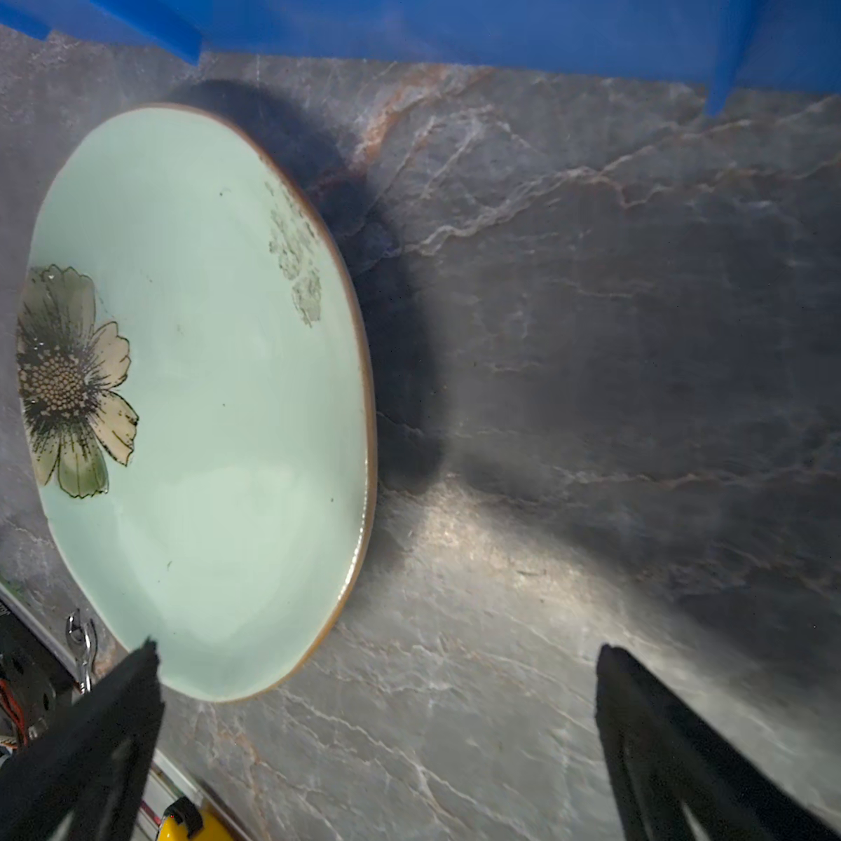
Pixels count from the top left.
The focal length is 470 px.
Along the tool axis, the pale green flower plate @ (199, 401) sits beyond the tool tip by 4in.
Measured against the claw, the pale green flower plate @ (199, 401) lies left.
